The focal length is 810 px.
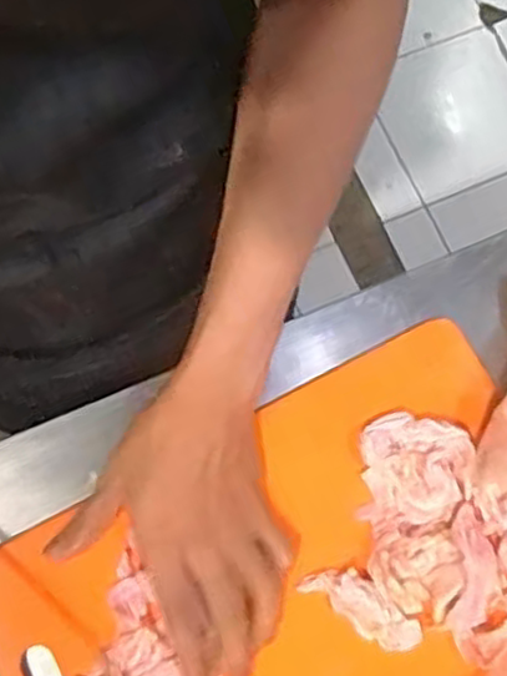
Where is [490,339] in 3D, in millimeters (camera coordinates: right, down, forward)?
(160, 1, 550)

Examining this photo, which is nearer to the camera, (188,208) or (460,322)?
(188,208)

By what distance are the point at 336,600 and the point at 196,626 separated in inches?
3.50

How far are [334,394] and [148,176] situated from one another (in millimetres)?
207

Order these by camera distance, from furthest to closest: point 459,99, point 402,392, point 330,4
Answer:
1. point 459,99
2. point 402,392
3. point 330,4

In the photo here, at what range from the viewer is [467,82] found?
1595 mm

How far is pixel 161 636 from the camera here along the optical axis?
47.7 centimetres

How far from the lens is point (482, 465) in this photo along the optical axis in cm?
49.3

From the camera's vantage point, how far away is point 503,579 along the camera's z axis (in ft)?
1.62

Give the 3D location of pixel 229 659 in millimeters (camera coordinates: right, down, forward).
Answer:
(-13, 180, 460)

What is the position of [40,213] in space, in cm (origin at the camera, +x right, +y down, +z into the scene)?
(-9.9, -5.8, 37.3)

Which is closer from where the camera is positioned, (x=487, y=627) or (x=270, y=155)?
(x=270, y=155)

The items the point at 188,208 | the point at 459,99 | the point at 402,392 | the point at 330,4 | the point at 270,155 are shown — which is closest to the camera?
the point at 330,4

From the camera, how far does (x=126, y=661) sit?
0.47 metres

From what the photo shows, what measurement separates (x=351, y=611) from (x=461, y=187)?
1.19m

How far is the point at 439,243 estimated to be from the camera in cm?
147.0

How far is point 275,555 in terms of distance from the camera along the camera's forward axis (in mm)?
479

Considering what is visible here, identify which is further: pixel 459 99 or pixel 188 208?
pixel 459 99

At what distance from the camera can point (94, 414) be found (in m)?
0.53

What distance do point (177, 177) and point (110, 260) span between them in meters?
0.06

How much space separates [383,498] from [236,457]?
0.325ft

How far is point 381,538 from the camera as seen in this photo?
49.5 centimetres

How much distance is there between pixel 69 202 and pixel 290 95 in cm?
12.1
